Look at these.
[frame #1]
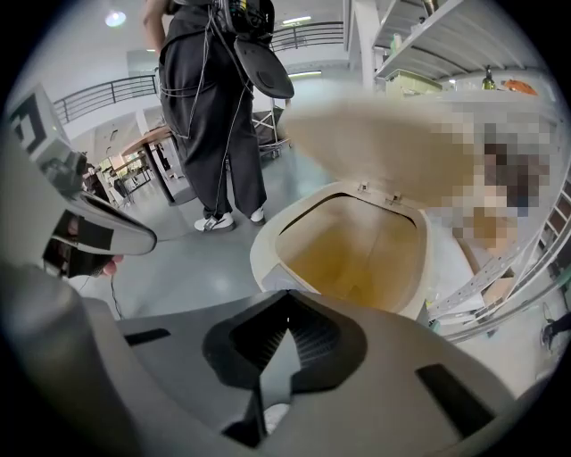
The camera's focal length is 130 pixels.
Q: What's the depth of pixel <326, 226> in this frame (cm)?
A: 25.7 centimeters.
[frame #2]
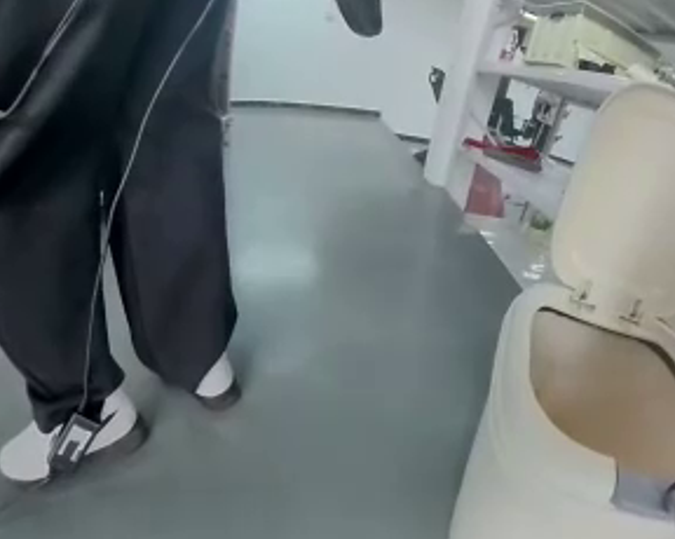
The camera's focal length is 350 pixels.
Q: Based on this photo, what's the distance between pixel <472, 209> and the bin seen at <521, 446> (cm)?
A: 224.0 centimeters.
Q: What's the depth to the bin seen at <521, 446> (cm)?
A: 17.7 centimeters.
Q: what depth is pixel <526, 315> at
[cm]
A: 29.9 centimeters.
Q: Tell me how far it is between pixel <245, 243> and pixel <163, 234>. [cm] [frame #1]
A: 80.5 centimeters.
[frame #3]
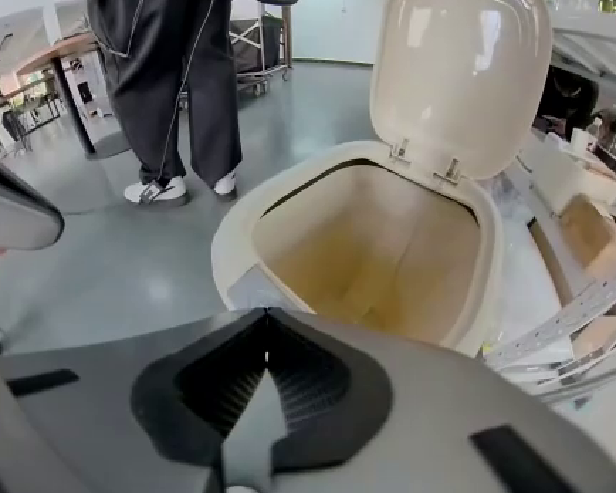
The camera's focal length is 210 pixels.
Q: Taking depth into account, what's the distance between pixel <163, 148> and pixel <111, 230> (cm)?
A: 41.8 centimeters.
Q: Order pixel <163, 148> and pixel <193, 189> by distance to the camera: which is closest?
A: Pixel <163, 148>.
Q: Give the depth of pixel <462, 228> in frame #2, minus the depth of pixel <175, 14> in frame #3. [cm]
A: 139.7 centimeters.
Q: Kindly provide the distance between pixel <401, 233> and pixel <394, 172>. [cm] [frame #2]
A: 104.5 centimeters.
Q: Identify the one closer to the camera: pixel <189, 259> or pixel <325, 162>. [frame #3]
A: Pixel <325, 162>.
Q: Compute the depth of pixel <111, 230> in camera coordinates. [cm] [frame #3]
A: 61.9 centimeters.
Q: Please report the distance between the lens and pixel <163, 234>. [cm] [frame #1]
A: 89.0 centimeters.
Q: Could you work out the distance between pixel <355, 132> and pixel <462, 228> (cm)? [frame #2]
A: 251.0 centimeters.
